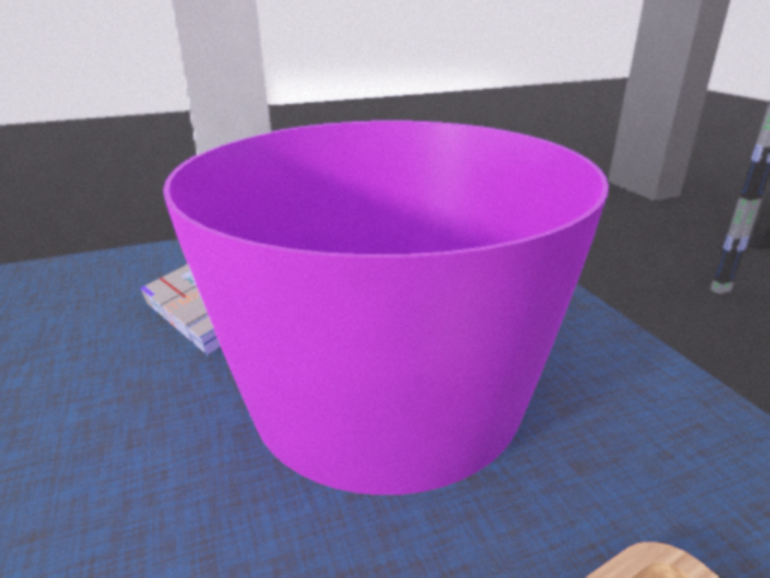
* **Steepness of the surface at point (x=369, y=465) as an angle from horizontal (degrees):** 80°
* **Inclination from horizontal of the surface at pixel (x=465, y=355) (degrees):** 81°
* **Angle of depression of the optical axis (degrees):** 29°
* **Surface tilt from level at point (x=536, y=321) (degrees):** 81°
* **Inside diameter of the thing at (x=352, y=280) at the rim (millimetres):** 195 millimeters
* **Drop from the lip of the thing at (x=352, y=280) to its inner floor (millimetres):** 129 millimeters
